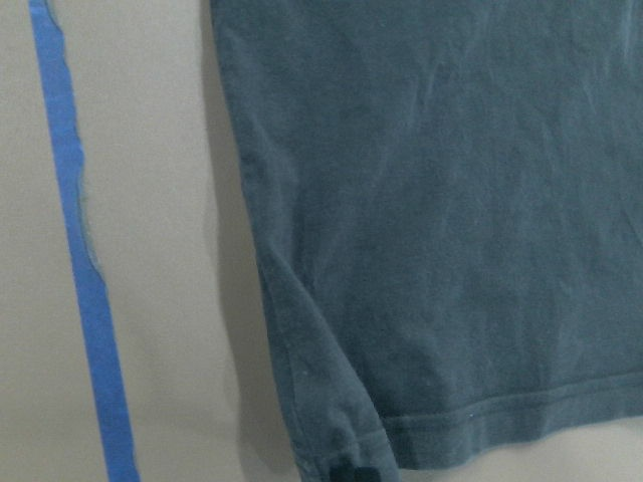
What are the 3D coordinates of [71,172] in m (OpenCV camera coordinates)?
(-0.091, -0.026, 0.170)

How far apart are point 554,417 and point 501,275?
0.238ft

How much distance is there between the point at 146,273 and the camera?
0.571ft

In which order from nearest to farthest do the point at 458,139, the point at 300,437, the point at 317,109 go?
the point at 300,437 < the point at 317,109 < the point at 458,139

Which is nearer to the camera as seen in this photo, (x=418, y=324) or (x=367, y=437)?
(x=367, y=437)

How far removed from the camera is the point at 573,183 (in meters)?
0.240

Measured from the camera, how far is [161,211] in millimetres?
178

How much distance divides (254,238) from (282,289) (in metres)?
0.023

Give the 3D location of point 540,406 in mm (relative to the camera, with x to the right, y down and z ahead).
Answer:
(102, 76, 219)

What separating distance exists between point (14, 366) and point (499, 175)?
21.5 centimetres

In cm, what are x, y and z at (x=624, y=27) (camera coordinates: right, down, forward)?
(17.0, -12.2, 26.1)

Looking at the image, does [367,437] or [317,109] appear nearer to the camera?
[367,437]

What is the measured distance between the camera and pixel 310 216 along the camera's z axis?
19.2cm

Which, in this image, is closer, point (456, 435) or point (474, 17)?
point (456, 435)

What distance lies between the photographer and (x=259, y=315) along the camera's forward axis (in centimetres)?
18.5

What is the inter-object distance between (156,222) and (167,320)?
0.037 metres

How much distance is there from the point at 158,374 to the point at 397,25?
0.593 ft

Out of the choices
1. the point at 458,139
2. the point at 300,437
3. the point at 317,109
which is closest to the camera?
the point at 300,437

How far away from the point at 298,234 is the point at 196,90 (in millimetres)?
70

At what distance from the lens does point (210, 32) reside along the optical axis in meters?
0.190

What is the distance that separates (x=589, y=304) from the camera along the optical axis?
0.770ft

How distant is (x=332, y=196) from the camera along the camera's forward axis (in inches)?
7.71

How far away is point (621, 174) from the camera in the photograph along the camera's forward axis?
9.86 inches
